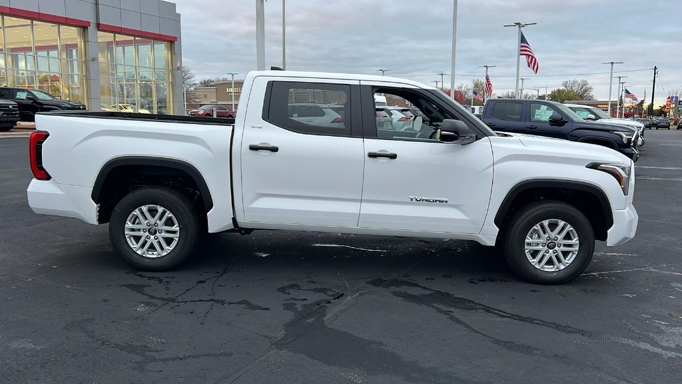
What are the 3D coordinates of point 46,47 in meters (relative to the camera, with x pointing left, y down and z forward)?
(17.94, -8.78, 33.22)

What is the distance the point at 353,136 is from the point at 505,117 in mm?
9687

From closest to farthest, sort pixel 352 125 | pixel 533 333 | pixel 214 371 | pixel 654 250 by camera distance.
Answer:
pixel 214 371
pixel 533 333
pixel 352 125
pixel 654 250

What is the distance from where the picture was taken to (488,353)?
148 inches

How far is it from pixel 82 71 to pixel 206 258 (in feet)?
111

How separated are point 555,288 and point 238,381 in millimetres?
3279

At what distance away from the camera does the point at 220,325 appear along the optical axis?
4141mm

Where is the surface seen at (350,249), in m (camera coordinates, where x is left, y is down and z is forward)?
(-0.11, 0.67, 6.45)

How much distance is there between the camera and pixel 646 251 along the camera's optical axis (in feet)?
21.7

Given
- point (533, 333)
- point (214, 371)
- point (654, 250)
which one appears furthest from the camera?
point (654, 250)

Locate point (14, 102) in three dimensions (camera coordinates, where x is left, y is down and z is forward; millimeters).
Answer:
(14878, -4080, 24859)

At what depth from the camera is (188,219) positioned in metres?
5.31

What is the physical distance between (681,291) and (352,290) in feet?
10.2

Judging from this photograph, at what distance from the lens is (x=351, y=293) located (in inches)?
193

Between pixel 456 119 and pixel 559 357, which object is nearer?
pixel 559 357

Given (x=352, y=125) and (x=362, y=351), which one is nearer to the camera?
(x=362, y=351)

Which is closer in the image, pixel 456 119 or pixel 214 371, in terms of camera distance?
pixel 214 371

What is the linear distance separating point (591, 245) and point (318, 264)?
2.71 meters

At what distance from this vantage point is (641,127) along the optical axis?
2288cm

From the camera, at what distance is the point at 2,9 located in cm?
2961

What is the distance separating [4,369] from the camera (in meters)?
3.41

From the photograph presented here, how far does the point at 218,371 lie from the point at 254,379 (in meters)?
0.26

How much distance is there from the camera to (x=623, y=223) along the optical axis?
17.0 ft
